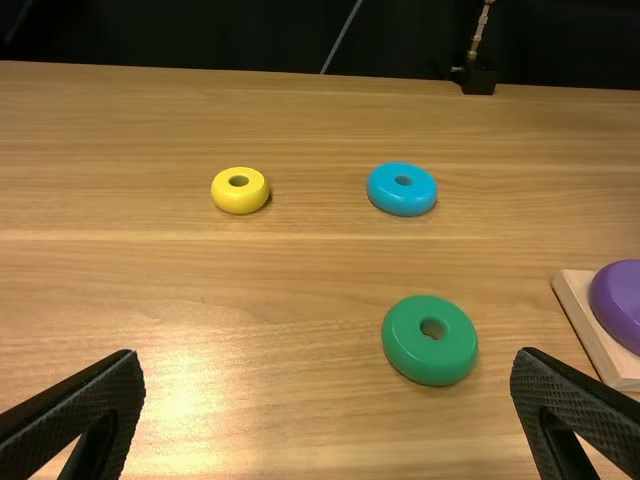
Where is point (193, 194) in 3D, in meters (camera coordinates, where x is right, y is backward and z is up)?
(-0.114, -0.343, 0.038)

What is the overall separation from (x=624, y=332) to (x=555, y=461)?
21.0 centimetres

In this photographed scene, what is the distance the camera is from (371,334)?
0.249 meters

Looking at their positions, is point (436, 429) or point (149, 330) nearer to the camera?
point (436, 429)

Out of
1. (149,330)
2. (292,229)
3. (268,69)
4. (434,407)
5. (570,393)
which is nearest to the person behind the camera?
(570,393)

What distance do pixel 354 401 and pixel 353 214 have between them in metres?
0.165

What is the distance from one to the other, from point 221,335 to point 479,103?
47.4 centimetres

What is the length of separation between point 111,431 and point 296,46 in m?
0.596

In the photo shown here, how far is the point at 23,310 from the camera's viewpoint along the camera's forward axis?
0.801 ft

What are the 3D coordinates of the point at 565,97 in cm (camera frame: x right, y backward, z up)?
(36.1, -57.8, 21.0)

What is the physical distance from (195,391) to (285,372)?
50 mm

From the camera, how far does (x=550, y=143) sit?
1.516 ft

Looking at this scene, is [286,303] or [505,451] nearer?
[505,451]

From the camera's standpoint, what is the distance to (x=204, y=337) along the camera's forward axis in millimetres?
239

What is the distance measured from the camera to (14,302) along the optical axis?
248mm

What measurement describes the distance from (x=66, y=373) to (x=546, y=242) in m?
0.358

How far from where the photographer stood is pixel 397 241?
317 millimetres

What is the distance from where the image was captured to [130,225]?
308mm

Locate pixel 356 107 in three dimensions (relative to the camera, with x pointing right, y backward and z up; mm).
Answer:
(42, -497, 166)

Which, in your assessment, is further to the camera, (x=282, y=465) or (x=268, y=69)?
(x=268, y=69)

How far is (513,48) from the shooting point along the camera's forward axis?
25.34 inches

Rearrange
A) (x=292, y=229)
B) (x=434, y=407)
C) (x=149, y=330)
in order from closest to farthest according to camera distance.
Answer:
(x=434, y=407) < (x=149, y=330) < (x=292, y=229)

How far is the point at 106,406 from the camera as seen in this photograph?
0.068 metres
